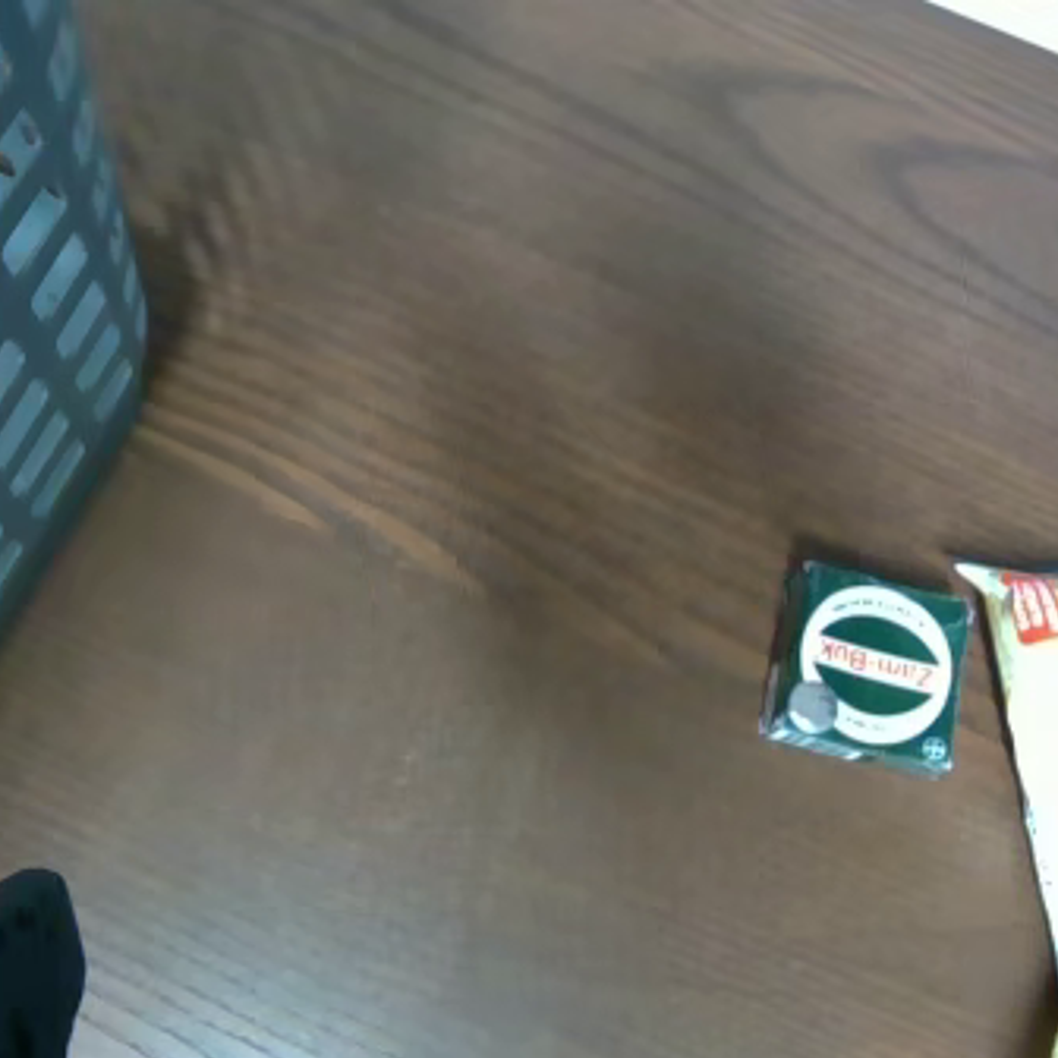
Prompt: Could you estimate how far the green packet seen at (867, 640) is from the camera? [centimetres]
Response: About 35.9 centimetres

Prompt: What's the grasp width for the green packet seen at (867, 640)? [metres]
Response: About 0.063 metres

